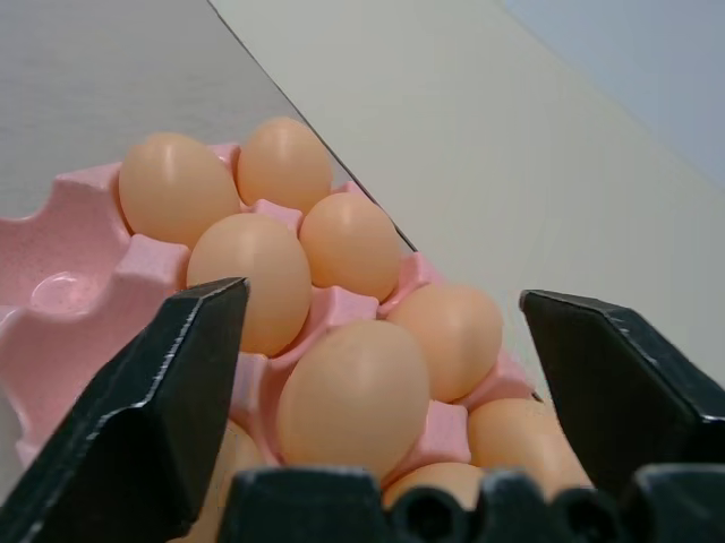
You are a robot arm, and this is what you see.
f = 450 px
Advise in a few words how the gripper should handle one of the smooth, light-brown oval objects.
grip gently, avoid cracking it
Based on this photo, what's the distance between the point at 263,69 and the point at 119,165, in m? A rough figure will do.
Taking depth into account, the point at 263,69 and the point at 119,165 are 0.17 m apart.
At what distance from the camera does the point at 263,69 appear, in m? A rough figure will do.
From the viewpoint of this photo, the point at 263,69 is 0.29 m away.
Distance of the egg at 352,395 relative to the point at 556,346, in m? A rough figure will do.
A string stretched from the point at 556,346 to the egg at 352,395 would measure 0.05 m.
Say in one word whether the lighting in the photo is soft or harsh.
soft
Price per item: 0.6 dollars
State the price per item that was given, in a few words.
0.6 dollars
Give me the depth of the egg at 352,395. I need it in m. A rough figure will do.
In this image, the depth of the egg at 352,395 is roughly 0.11 m.
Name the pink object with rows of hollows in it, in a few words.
an egg tray
